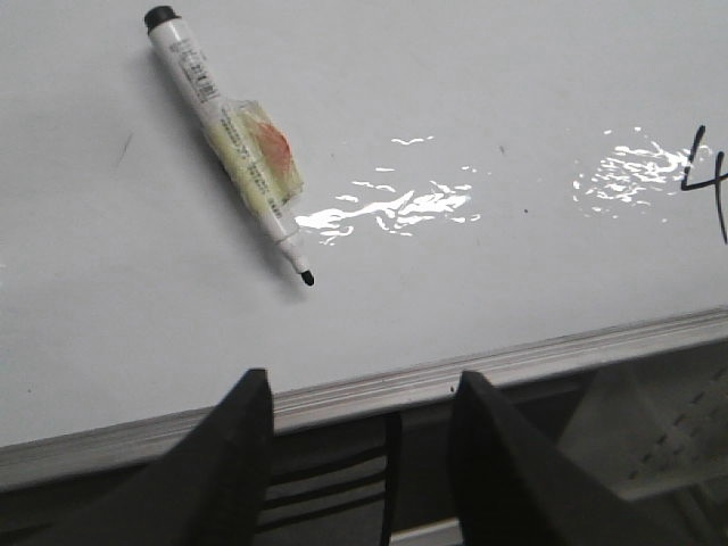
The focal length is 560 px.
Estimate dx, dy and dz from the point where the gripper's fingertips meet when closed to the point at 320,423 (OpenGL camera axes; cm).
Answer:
(-2.1, -4.8, -14.8)

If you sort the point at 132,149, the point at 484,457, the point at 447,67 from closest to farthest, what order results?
the point at 484,457 < the point at 132,149 < the point at 447,67

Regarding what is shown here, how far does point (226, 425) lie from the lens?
0.087 m

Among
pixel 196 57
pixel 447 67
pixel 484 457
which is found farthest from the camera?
pixel 447 67

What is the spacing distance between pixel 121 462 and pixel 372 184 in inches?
6.85

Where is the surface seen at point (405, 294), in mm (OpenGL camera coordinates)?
(20, -22, -280)

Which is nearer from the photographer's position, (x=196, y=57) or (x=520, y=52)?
(x=196, y=57)

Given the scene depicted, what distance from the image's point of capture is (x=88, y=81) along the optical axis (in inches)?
9.65

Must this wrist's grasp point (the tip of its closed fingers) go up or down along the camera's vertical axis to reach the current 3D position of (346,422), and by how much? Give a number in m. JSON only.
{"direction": "down", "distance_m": 0.052}

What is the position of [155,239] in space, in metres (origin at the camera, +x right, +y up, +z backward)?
(-0.096, 0.005, -0.257)

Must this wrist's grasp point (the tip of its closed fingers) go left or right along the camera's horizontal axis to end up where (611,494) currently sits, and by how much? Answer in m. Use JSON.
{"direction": "right", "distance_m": 0.032}

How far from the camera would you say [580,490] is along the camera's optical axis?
74 mm

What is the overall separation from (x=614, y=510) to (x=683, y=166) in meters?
0.271

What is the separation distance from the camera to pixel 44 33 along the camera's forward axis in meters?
0.240

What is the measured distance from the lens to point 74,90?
245mm

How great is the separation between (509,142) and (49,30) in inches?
8.41

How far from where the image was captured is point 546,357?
0.292 meters

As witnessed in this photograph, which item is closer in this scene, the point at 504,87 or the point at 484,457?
the point at 484,457

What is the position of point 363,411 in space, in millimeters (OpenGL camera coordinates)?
(-1, -77, -270)

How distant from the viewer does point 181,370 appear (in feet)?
0.871

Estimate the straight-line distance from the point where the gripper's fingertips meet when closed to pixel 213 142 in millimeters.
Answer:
155

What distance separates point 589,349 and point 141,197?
0.756ft

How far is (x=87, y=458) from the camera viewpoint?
0.848 feet

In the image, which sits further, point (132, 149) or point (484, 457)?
point (132, 149)

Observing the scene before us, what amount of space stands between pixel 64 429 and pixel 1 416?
0.088 feet

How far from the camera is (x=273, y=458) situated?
11.02 inches

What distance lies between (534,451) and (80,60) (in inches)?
9.63
